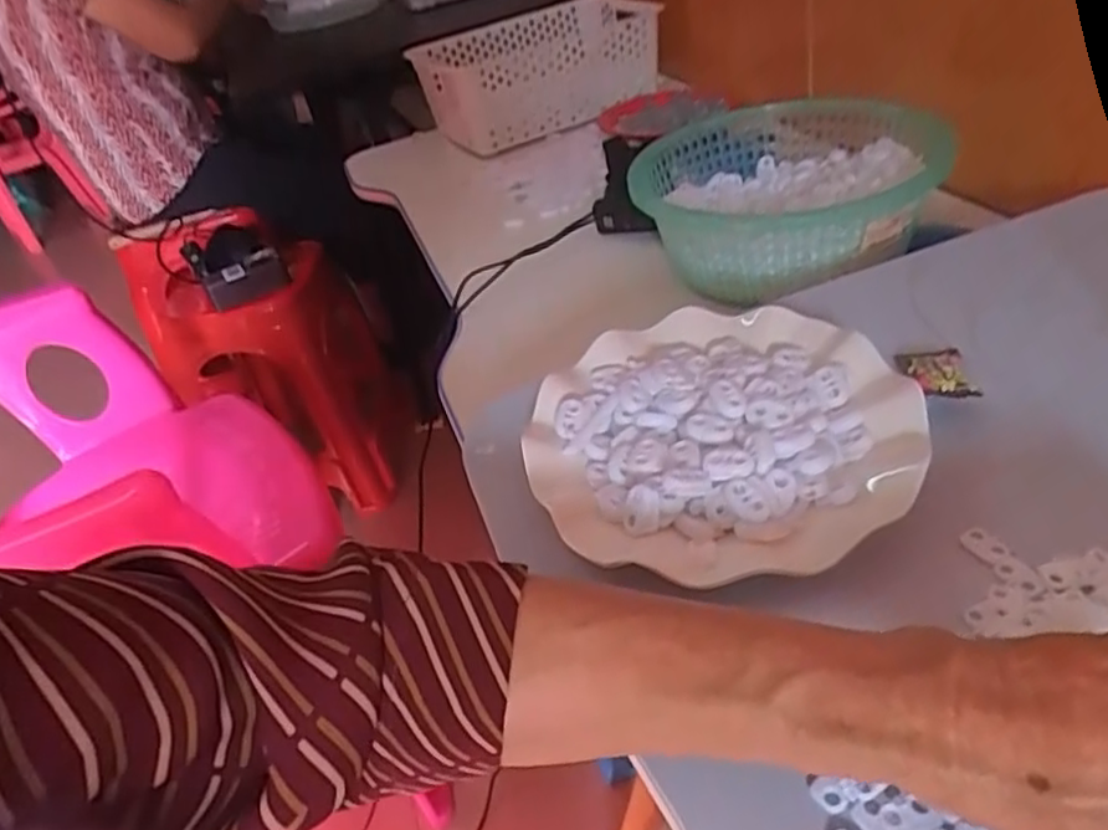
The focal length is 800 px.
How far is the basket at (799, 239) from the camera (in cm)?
61.6
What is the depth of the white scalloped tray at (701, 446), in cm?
37.5
